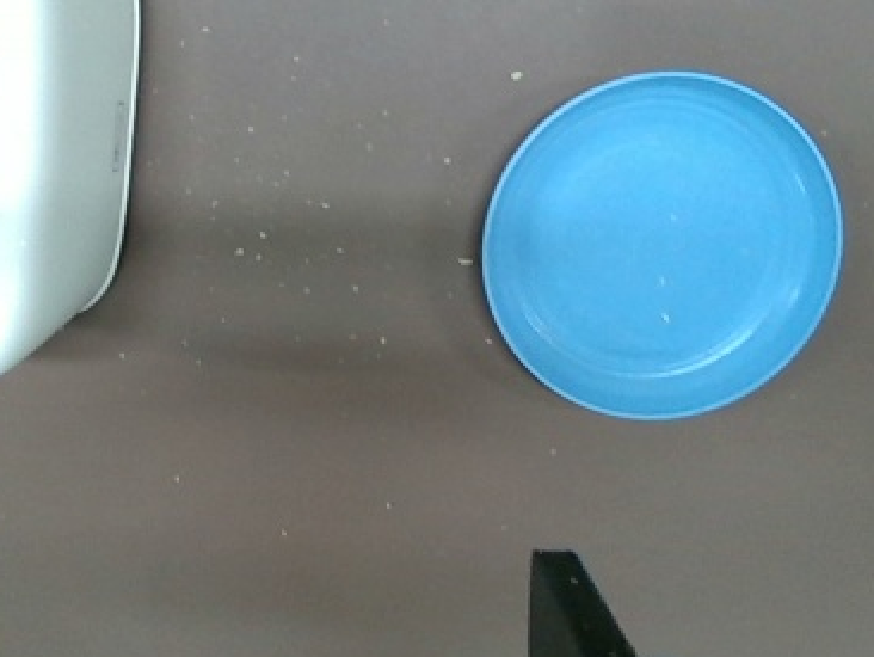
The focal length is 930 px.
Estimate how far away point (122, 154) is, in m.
0.51
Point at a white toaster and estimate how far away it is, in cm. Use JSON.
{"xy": [25, 151], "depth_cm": 38.0}
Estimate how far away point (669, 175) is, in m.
0.52
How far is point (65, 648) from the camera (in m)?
0.60
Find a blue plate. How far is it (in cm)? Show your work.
Location: (665, 242)
Edge pixels: (483, 246), (844, 246)
Size in the image = 844 − 483 = 361 px
Physical size ≈ 19.8 cm
Distance = focal length × physical size / size in the image = 930 × 19.8 / 361 = 51.0 cm
